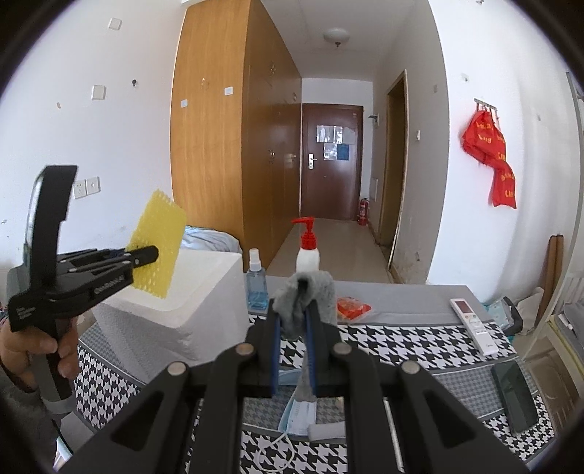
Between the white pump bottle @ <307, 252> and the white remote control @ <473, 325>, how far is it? 382 mm
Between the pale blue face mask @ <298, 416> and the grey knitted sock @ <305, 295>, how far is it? 210 mm
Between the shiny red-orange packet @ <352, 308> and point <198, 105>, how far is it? 1527 mm
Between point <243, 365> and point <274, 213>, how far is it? 2236 mm
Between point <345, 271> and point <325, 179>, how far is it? 2012 mm
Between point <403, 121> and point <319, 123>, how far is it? 1565 mm
